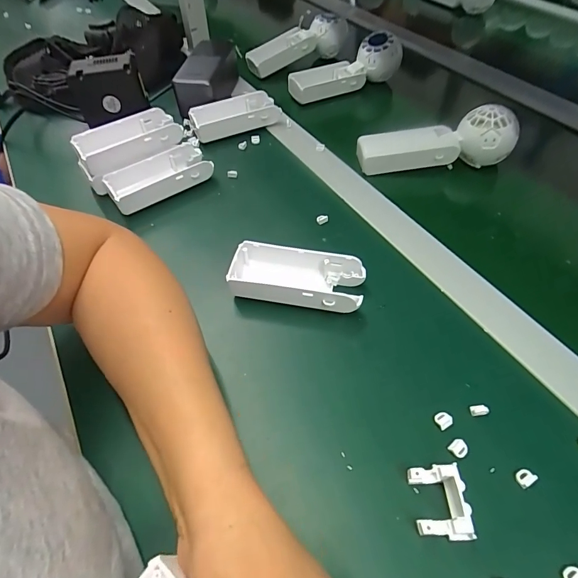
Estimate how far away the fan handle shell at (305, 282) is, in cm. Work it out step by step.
Edges: (226, 275), (363, 296)
Actual size ≈ 11.6 cm
Apparent size = √((363 − 226)² + (296 − 275)²) = 139 px
Focal length ≈ 380 px
Distance from the camera = focal length × actual size / apparent size = 380 × 11.6 / 139 = 31.7 cm
